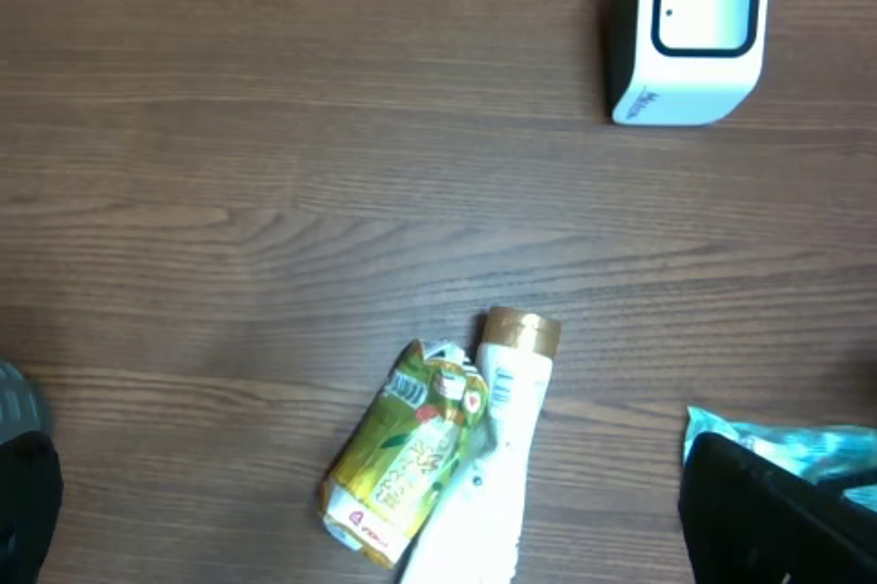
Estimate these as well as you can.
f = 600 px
Input: Before I go further, how long is the packet at (388, 477) in metres?
Output: 0.137
Input: please estimate depth for the packet at (388, 477)
(Unit: metres)
Output: 0.360
Input: How wide is the packet at (388, 477), so I know how far to open the claw in metres?
Output: 0.065
Input: distance from camera to the gold cap at (517, 329) in metres?
Output: 0.377
